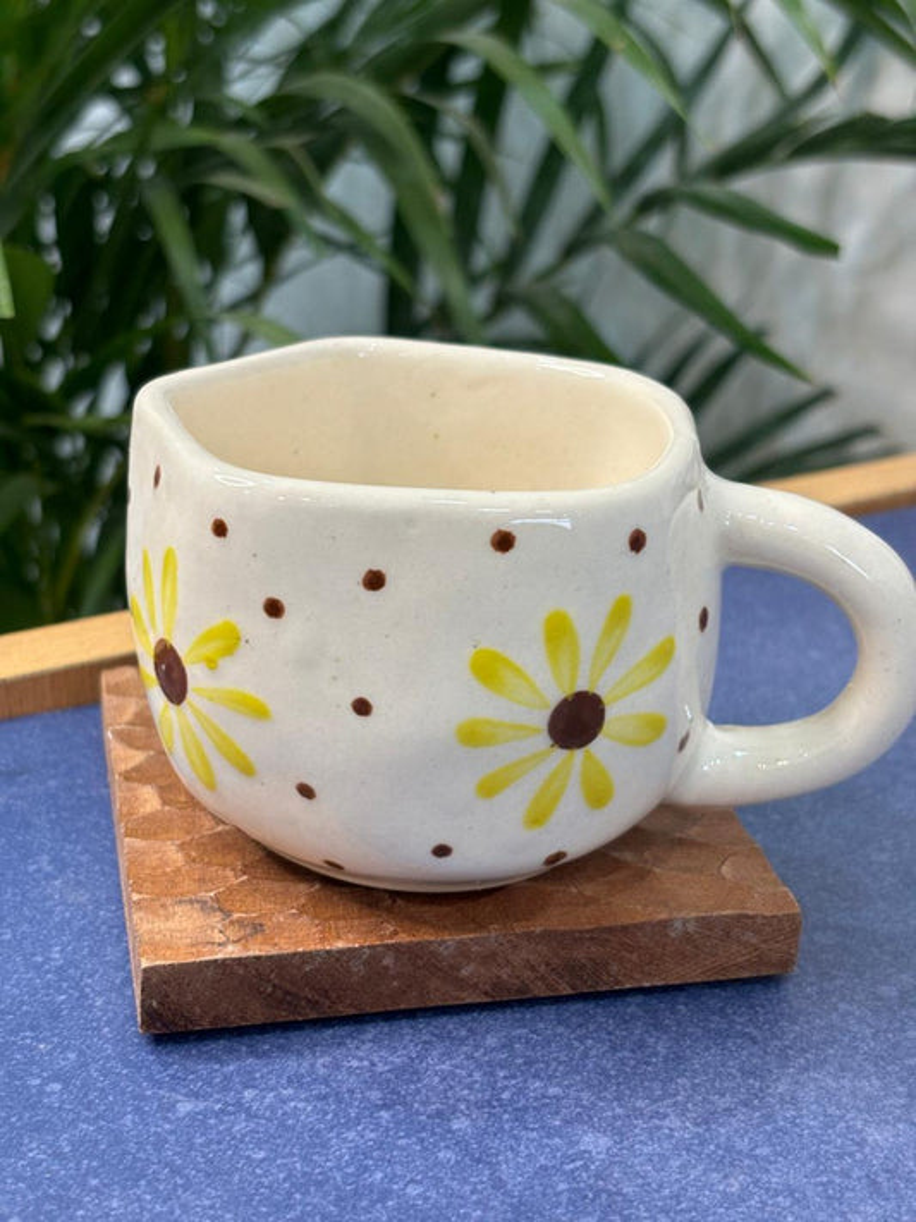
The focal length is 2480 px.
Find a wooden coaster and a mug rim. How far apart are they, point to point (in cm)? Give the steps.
Wooden coaster: at (411, 940), depth ~ 38.1 cm
Mug rim: at (396, 495), depth ~ 35.1 cm
Difference across the image ~ 6.7 cm
Depth difference = 38.1 - 35.1 = 3.0 cm
Straight-line distance = sqrt(difference across the image**2 + depth difference**2) = sqrt(6.7**2 + 3.0**2) = 7.3 cm
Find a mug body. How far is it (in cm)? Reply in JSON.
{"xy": [421, 602], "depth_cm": 35.4}
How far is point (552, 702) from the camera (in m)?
0.362
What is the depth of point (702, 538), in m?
0.378
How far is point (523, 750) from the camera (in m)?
0.362
